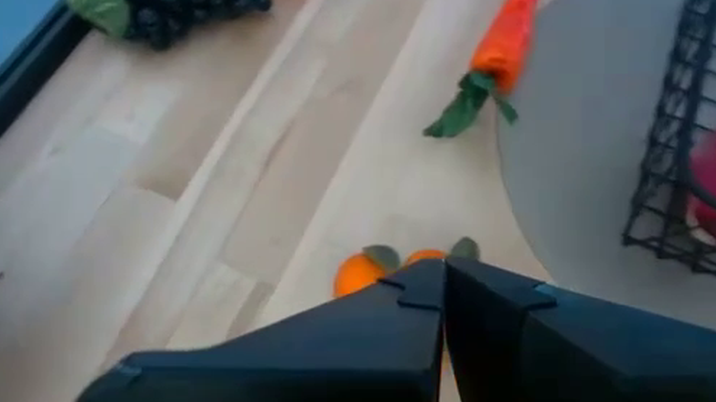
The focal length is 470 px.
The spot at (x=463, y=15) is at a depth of 15.4 in.
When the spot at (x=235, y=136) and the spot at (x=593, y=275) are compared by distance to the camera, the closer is the spot at (x=593, y=275).
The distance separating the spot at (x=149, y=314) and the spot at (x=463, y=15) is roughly 13.0 in.
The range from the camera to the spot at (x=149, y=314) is 12.6 in.
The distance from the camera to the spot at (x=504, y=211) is 13.0 in.
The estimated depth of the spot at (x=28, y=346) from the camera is 12.5 in.
